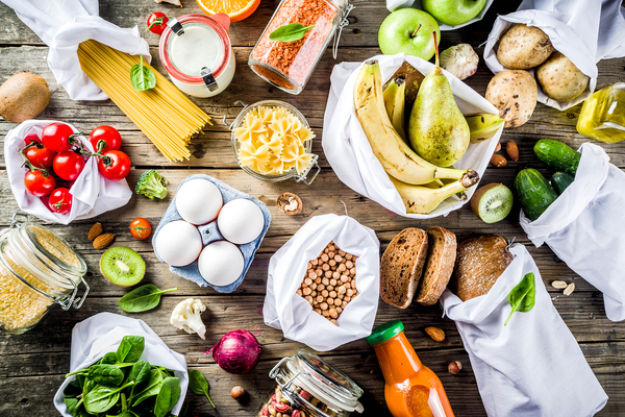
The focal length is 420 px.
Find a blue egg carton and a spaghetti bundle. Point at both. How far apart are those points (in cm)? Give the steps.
Blue egg carton: pixel (214, 235), depth ≈ 41.3 cm
Spaghetti bundle: pixel (145, 104), depth ≈ 44.2 cm
Offset in the image plane ≈ 15.6 cm
Depth offset = 44.2 - 41.3 = 2.9 cm
Straight-line distance = sqrt(offset in the image plane^2 + depth offset^2) = sqrt(15.6^2 + 2.9^2) = 15.9 cm
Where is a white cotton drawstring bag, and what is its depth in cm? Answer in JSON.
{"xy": [295, 272], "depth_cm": 42.7}
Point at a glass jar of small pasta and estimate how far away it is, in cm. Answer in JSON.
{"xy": [274, 143], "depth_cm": 40.6}
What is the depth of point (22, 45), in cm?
45.2
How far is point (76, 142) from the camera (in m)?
0.417
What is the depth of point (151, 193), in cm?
45.0
